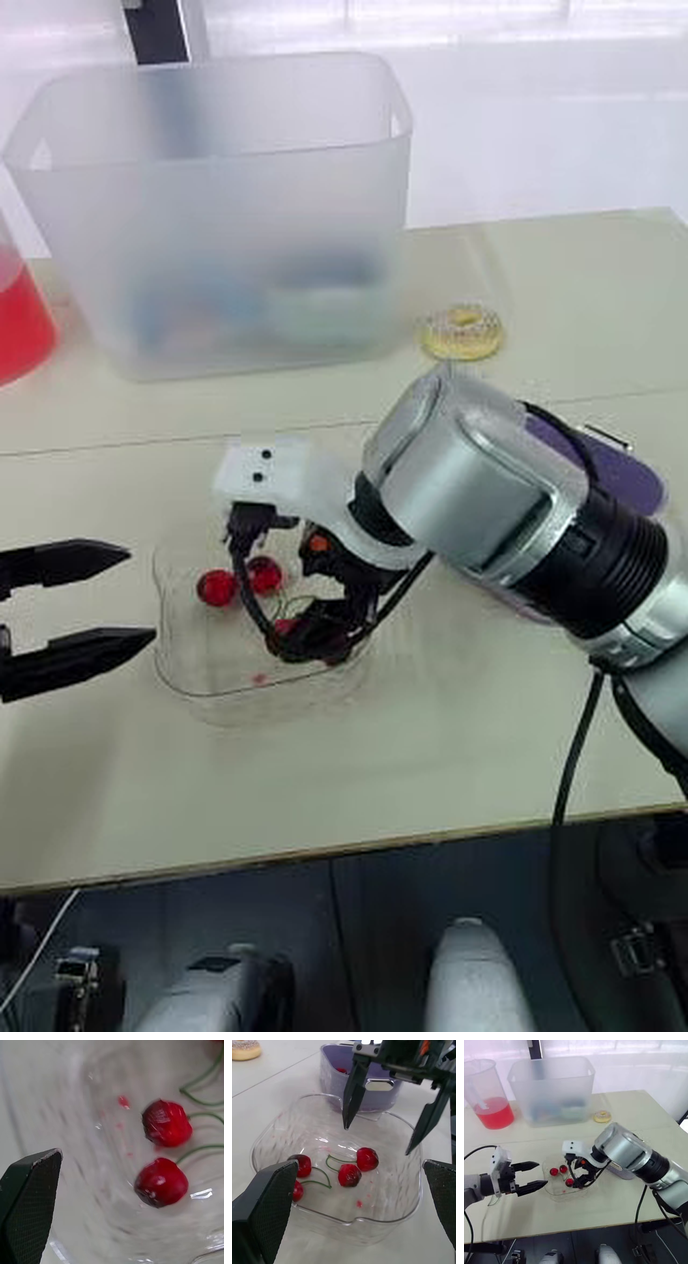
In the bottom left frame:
The span of the cherries at (167, 1122) from edge to edge is 2.9cm.
